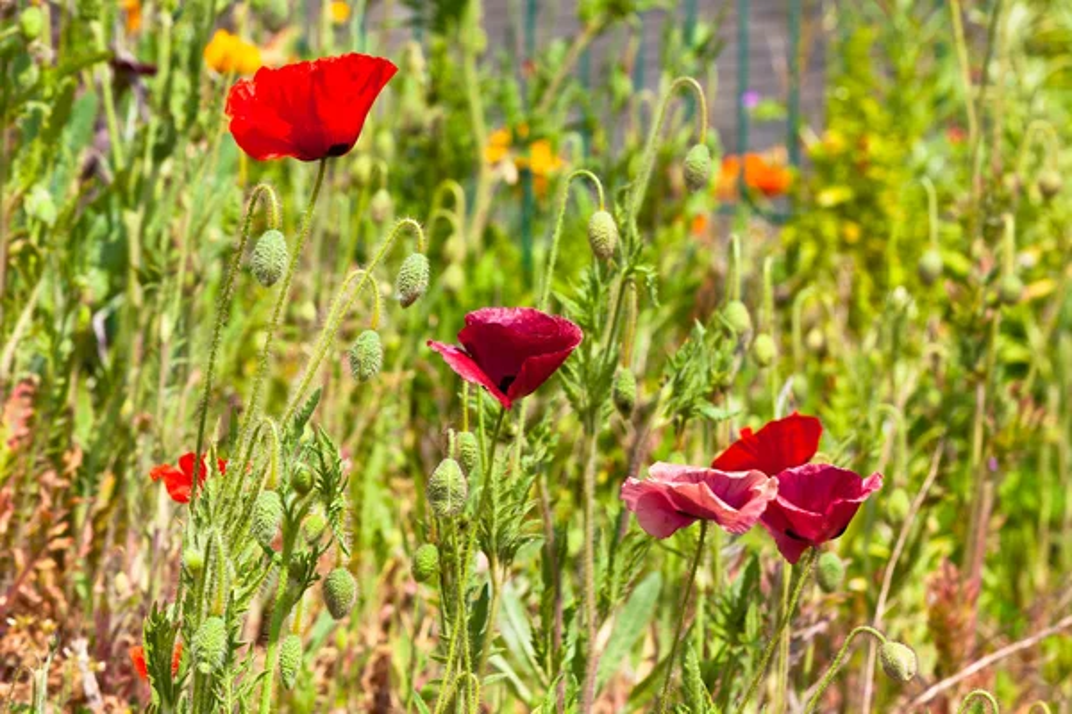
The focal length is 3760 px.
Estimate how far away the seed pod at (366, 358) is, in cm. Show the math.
Edges: (366, 329), (366, 380)
Actual span ~ 2.0 cm
Apparent span = 380 - 329 = 51 px
Distance = focal length * actual span / apparent span = 3760 * 2.0 / 51 = 147.5 cm
